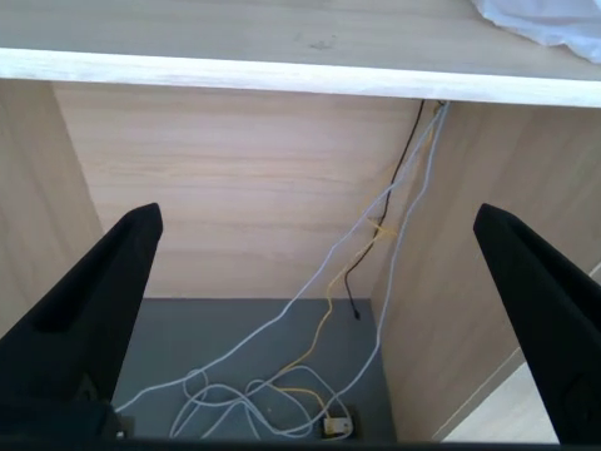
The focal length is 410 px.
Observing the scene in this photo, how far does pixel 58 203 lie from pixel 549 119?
80.6cm

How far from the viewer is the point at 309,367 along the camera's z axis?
1088 millimetres

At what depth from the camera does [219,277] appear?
1143mm

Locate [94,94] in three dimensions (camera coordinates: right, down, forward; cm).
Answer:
(-37.4, -23.8, 76.2)

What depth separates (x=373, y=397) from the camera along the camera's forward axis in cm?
105.5

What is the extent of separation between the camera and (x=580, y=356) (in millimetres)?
86

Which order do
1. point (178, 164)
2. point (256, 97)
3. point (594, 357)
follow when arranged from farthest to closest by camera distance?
point (178, 164) → point (256, 97) → point (594, 357)

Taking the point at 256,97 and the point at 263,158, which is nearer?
the point at 256,97

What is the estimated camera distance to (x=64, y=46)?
0.787 ft

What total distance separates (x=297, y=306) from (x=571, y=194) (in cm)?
81.9

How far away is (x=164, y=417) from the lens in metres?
0.988

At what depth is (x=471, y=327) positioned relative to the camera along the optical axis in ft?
2.292

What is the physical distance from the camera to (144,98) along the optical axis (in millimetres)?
775

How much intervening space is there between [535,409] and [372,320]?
1.748 ft

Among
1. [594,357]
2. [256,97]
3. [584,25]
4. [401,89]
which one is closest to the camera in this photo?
[594,357]

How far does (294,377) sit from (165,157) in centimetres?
62.8

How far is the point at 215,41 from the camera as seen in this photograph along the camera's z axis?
10.29 inches

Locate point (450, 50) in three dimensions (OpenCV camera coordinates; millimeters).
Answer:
(99, -115, 282)

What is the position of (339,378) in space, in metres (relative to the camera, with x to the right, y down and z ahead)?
(0.103, 0.397, 1.077)

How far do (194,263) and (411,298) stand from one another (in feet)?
1.813

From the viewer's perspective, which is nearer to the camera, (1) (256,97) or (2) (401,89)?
(2) (401,89)

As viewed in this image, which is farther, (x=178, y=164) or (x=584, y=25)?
(x=178, y=164)

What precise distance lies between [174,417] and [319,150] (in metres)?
0.711
